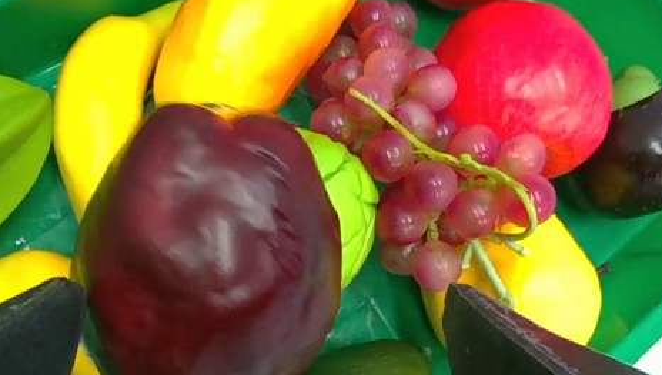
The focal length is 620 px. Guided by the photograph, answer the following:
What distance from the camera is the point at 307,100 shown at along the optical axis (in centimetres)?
28.0

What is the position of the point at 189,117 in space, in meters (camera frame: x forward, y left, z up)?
(0.144, 0.034, 0.016)

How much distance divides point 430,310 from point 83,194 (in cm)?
14.8

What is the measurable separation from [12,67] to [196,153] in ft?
0.449

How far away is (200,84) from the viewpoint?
0.221m

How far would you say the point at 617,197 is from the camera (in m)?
0.289

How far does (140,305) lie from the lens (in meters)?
0.135

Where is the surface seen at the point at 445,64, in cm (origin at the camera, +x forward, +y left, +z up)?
(25.7, -4.6, 4.9)

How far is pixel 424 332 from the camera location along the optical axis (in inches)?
11.12

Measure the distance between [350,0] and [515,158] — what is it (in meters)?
0.094

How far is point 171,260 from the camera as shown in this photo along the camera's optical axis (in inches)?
5.15

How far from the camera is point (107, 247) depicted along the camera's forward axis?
13.8 cm

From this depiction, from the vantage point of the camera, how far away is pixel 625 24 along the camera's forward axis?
0.306 metres

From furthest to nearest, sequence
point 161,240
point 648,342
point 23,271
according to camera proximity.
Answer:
1. point 648,342
2. point 23,271
3. point 161,240

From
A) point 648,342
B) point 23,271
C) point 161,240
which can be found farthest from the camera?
point 648,342

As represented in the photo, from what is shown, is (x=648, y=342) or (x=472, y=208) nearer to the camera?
(x=472, y=208)

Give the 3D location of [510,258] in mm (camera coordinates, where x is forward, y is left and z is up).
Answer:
(233, -65, -27)

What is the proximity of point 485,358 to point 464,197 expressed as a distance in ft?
0.348

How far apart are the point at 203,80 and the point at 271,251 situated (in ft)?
0.341

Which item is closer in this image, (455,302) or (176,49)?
(455,302)

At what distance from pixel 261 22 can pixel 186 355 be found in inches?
5.26

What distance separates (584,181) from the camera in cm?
29.5

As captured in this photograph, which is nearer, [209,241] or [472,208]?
[209,241]
